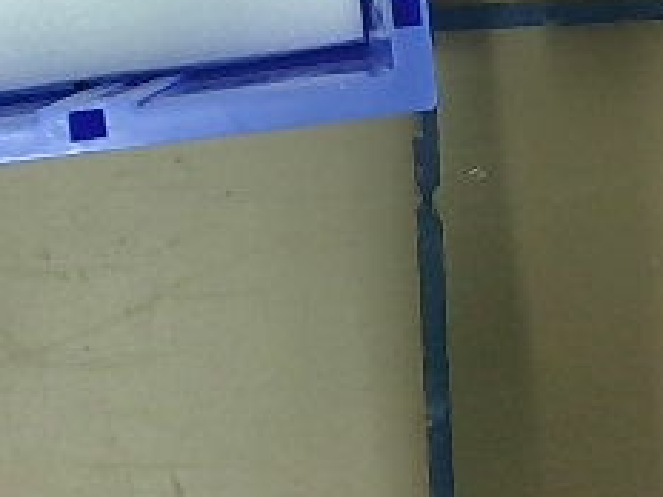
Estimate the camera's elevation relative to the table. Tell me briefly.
It's 515 millimetres up.
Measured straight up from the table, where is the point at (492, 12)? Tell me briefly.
It's 0 millimetres up.
